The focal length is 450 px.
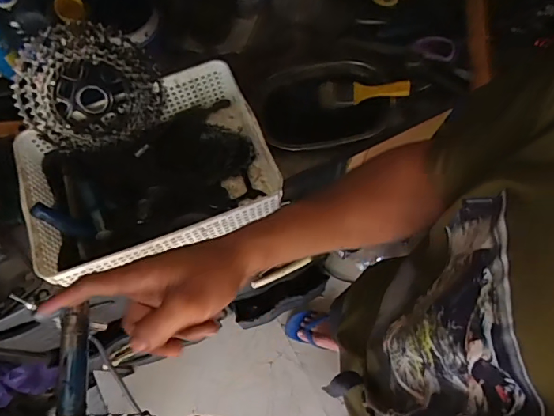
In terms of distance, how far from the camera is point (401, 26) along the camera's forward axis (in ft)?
2.501

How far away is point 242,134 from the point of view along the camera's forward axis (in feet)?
2.365

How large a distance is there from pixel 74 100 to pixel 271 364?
40.09 inches

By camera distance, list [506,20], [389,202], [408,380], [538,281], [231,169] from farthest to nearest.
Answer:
[506,20] → [231,169] → [389,202] → [408,380] → [538,281]

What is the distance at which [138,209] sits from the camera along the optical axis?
666mm

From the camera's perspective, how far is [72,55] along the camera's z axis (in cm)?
60.6

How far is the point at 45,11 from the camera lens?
0.725m

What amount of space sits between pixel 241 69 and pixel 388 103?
0.241m

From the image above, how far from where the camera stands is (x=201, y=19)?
2.452ft

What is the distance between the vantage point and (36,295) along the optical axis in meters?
0.635

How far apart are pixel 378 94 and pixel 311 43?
0.572 feet

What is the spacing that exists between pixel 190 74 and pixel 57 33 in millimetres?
179

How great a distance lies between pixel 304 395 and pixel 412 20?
1.072m

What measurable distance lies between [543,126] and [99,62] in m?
0.547

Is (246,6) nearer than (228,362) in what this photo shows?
Yes

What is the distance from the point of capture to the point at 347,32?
792 millimetres

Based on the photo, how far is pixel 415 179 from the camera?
0.420 meters

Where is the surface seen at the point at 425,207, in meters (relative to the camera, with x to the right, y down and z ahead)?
(0.141, 0.001, 0.433)

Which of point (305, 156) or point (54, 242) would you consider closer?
point (54, 242)

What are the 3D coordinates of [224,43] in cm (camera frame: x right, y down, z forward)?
(-9.3, -28.0, 80.0)

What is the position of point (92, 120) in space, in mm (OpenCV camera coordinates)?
(-271, -126, 668)

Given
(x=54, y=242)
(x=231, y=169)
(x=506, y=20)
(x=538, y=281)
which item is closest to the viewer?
(x=538, y=281)

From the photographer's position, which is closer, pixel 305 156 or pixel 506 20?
pixel 305 156
